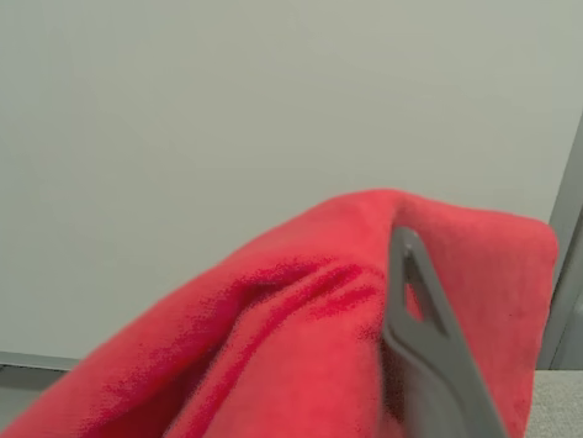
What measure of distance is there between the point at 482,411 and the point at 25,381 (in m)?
0.87

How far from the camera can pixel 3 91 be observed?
60.8cm

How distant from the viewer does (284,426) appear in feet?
0.23

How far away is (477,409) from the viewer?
0.07 meters

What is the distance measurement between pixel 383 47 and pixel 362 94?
0.05 m

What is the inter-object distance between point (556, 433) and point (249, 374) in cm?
33.8

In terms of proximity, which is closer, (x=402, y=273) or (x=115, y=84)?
(x=402, y=273)

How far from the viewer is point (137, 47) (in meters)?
0.57

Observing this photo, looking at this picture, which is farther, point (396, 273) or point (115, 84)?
point (115, 84)

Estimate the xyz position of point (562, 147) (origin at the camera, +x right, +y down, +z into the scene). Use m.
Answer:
(0.274, -0.072, 0.581)

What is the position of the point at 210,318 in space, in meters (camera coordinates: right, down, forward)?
(-0.011, 0.014, 0.089)

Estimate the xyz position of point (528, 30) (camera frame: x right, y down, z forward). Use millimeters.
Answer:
(219, -174, 531)

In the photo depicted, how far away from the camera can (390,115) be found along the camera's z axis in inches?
22.96

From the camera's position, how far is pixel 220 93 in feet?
1.93

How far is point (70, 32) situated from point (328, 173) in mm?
276

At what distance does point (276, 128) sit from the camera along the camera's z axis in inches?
23.65

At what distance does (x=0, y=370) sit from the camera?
85.0 cm

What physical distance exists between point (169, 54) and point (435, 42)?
0.25 m

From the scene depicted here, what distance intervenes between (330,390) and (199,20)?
53.0cm

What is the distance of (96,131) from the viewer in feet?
2.03
